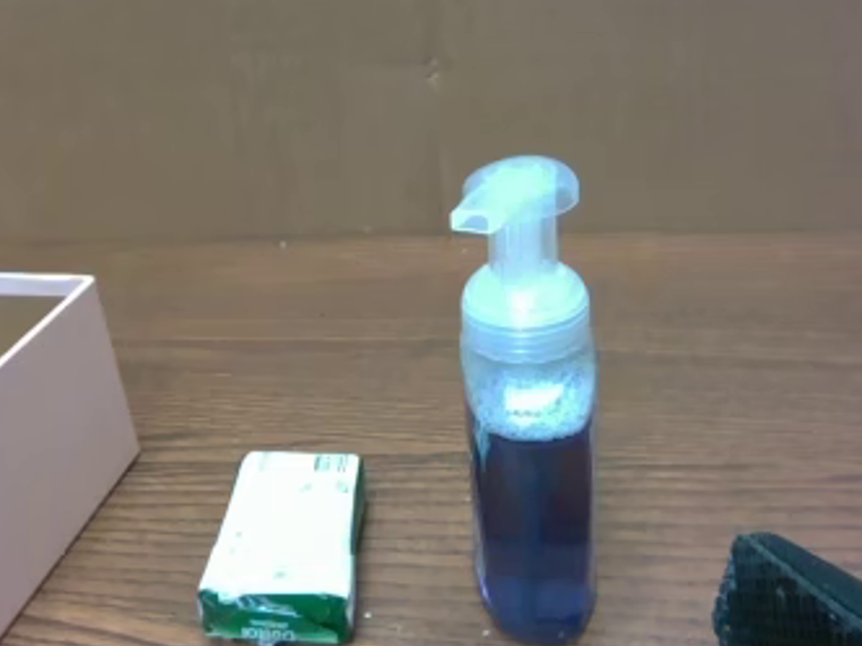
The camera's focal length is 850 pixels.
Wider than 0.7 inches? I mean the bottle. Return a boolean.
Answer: True
